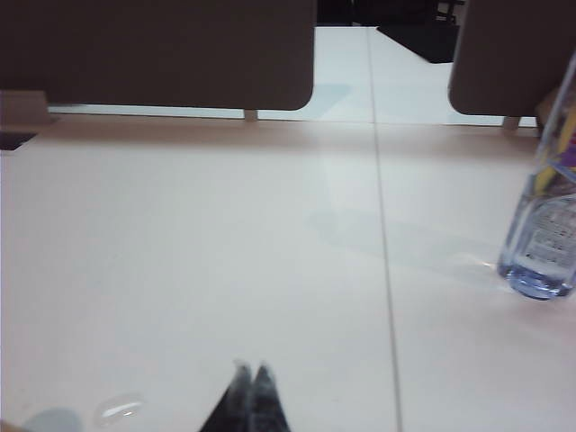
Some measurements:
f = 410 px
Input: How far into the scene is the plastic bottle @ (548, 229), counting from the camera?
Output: Roughly 31.8cm.
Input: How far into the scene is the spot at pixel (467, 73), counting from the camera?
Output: Roughly 57.9cm.
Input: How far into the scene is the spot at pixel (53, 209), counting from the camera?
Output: Roughly 46.8cm.
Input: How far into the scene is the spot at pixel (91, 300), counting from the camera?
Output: Roughly 35.2cm.
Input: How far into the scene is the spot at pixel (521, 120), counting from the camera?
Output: Roughly 62.7cm.
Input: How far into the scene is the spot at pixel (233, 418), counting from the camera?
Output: Roughly 7.9cm.
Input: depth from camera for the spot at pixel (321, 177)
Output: Roughly 51.6cm.
